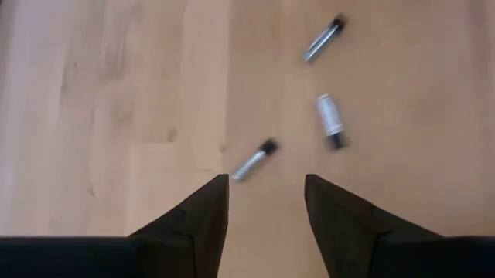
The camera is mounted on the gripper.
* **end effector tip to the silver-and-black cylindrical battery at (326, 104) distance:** 5 in.
